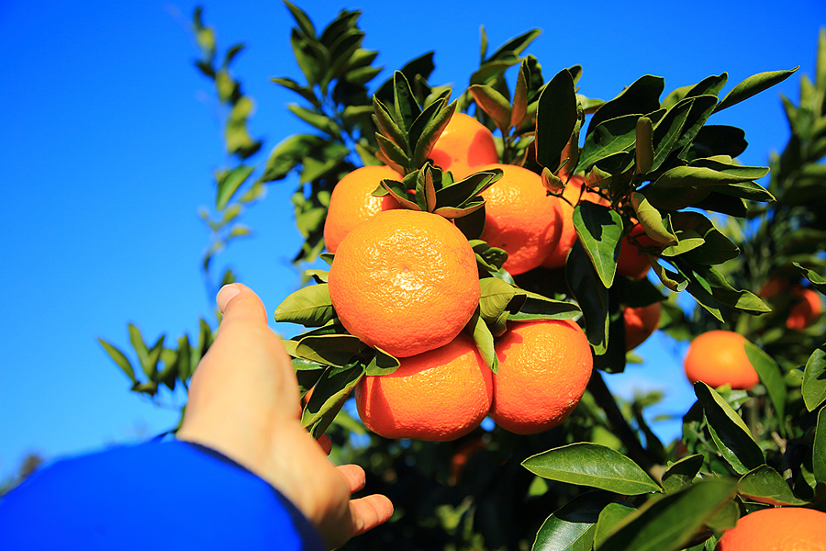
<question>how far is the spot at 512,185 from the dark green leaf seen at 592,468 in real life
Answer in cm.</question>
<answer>about 15.1 cm</answer>
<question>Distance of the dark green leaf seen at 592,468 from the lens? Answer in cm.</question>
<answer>about 29.9 cm</answer>
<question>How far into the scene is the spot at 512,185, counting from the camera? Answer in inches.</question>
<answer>about 13.4 in</answer>
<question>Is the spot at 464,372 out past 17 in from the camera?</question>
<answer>no</answer>
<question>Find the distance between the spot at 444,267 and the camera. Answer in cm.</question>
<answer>about 29.5 cm</answer>
